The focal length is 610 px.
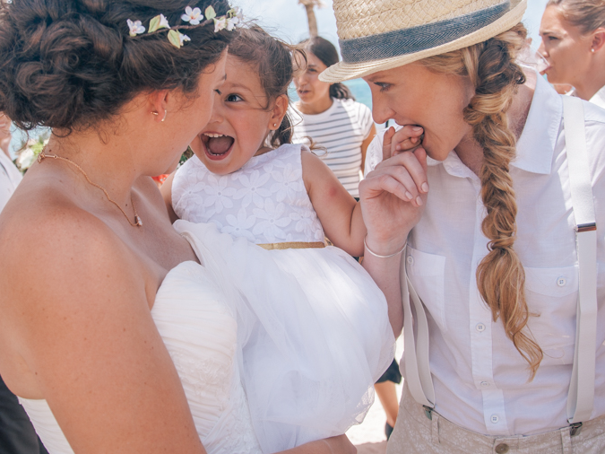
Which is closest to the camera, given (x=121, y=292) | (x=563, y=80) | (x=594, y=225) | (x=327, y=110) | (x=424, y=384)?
(x=121, y=292)

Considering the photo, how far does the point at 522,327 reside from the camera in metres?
1.85

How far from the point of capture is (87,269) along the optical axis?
1.16 meters

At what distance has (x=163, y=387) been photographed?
3.90 ft

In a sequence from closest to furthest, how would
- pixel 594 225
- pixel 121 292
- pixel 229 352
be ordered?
pixel 121 292, pixel 229 352, pixel 594 225

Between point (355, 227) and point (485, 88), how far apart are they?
2.24 feet

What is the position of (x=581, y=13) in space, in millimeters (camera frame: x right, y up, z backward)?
(1661, 1293, -3898)

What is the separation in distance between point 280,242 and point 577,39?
9.02 ft

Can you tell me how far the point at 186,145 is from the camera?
1587mm

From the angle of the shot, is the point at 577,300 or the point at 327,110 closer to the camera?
the point at 577,300

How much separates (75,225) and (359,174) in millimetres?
4694

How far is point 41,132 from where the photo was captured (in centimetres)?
163

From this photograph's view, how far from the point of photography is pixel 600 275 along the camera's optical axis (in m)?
1.82

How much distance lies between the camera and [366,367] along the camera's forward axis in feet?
5.79

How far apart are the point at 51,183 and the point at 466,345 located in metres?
1.31

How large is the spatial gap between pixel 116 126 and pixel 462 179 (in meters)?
1.05

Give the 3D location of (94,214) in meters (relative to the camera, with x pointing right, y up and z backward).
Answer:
(-0.48, 0.03, -1.37)

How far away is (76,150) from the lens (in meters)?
1.48

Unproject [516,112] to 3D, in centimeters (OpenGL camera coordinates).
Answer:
(62, 34, -187)

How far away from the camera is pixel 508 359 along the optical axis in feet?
6.31

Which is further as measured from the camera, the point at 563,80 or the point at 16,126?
the point at 563,80

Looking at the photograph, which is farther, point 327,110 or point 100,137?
point 327,110

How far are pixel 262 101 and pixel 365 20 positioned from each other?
632 millimetres
